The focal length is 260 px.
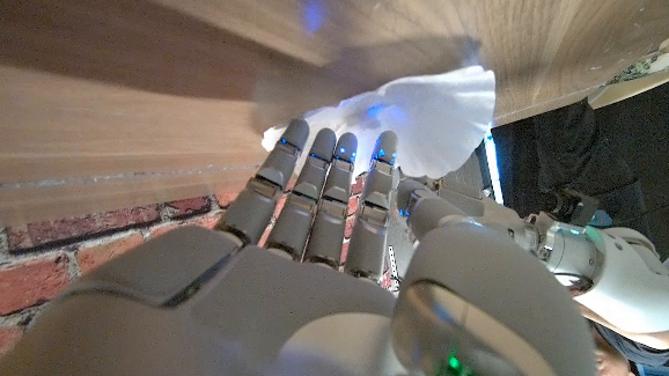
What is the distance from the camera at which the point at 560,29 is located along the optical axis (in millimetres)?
169

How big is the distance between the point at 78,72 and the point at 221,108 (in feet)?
0.22

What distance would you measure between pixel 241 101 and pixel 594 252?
33.1cm

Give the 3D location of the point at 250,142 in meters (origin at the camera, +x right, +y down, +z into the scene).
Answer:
(-0.082, -0.040, 0.263)

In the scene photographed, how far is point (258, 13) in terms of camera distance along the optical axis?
0.10 m

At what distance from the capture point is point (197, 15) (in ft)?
0.30

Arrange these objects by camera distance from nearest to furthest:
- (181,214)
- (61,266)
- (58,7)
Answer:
(58,7)
(61,266)
(181,214)

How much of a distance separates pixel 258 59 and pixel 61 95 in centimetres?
8.2

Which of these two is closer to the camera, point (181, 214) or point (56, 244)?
point (56, 244)

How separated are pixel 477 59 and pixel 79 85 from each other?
0.23 meters

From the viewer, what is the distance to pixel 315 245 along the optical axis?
0.328 ft

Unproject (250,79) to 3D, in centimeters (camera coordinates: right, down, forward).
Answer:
(-4.3, -5.2, 14.0)

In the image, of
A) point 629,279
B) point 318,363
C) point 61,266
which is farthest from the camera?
point 61,266

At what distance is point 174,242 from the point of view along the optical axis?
6.8 centimetres

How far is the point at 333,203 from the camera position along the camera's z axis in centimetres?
11.4

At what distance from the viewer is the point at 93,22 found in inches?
3.39

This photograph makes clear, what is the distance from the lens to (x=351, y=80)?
0.17 m

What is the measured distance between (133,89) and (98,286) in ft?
0.34

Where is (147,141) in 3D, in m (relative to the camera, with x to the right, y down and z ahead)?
(-0.130, -0.029, 0.193)

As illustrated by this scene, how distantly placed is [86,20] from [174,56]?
0.03 meters

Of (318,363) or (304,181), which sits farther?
(304,181)

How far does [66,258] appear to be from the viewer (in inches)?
16.32

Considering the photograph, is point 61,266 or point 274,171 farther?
point 61,266
